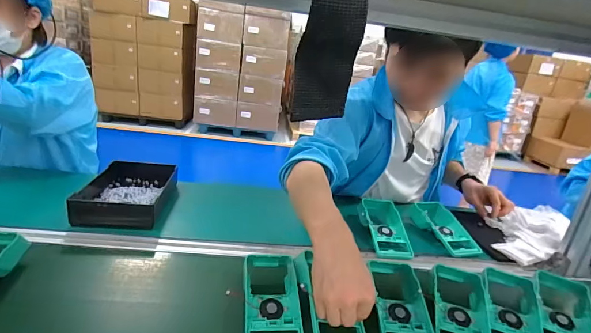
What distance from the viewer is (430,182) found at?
40.09 inches

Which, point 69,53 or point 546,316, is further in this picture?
point 69,53

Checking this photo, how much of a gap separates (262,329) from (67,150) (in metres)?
0.824

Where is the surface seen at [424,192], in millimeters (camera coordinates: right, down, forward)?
(382, 78, 1029)

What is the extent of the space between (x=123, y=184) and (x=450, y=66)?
2.635 ft

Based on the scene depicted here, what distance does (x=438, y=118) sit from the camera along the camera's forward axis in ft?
2.990

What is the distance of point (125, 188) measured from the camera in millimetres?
837

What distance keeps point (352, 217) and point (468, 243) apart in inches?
10.47

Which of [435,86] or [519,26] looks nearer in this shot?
[519,26]

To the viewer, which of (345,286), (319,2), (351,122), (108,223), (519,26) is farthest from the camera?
(351,122)

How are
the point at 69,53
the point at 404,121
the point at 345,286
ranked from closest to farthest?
the point at 345,286 < the point at 404,121 < the point at 69,53

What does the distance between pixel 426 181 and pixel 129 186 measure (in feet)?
2.657

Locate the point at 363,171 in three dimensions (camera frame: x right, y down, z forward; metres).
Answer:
(0.172, 0.012, 0.879)

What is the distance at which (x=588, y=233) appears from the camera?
71.1 cm

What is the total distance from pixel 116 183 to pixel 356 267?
2.170 feet

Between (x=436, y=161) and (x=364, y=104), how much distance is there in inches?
12.26

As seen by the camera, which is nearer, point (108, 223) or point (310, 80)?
point (310, 80)

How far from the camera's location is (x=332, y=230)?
0.502m

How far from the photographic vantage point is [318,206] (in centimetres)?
53.8

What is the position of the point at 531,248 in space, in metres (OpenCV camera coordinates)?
(0.540, 0.188, 0.793)

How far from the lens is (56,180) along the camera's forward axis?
0.943 meters

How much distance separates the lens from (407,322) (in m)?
0.526

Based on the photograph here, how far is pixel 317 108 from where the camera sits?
16.1 cm
